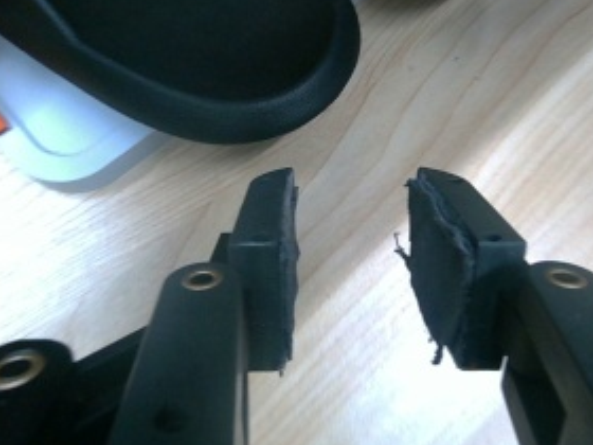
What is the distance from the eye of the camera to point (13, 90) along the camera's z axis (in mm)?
171

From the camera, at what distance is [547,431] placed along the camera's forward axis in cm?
6.7

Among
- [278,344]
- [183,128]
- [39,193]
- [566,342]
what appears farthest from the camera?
[39,193]

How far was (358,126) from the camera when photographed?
180mm

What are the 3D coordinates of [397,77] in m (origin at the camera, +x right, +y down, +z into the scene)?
(0.042, -0.060, 0.187)

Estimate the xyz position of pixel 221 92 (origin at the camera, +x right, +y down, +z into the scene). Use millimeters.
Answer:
(-23, -40, 142)

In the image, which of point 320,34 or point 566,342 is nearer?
point 566,342

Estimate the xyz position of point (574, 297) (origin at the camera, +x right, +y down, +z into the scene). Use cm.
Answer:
(4.3, 1.2, 6.9)

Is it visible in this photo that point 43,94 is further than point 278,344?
Yes

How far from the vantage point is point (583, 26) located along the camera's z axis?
198 millimetres

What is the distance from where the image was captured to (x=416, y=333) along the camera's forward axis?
6.40 inches

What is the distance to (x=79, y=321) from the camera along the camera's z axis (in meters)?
0.158

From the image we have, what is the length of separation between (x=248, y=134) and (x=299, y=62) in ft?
0.094

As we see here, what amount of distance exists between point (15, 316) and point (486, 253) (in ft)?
0.494

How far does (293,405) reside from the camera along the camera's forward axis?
15.5 cm

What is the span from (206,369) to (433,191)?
63 mm

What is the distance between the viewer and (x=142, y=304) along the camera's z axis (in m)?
0.160

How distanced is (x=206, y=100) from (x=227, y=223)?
0.152 feet

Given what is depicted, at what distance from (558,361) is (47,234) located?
16.0cm

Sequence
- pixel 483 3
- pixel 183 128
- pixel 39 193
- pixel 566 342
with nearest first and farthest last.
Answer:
pixel 566 342
pixel 183 128
pixel 39 193
pixel 483 3

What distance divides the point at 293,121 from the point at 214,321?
92 millimetres

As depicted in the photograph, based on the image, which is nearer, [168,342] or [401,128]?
[168,342]

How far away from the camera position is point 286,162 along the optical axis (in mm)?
175
